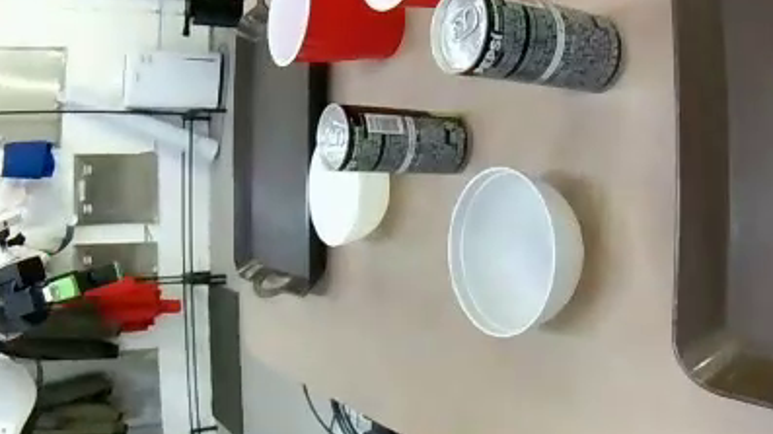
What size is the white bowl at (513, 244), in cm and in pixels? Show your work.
Actual size: about 11.3 cm
Opposite edges: (515, 170), (515, 335)
Apparent size = 335 - 170 = 165 px
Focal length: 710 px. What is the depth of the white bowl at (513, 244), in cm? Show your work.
Depth = focal length * actual size / apparent size = 710 * 11.3 / 165 = 48.6 cm
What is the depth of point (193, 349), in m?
4.274
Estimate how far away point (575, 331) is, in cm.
47.4
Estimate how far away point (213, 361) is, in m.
4.405
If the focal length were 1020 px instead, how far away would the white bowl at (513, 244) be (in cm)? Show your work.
Depth = focal length * actual size / apparent size = 1020 * 11.3 / 165 = 69.9 cm
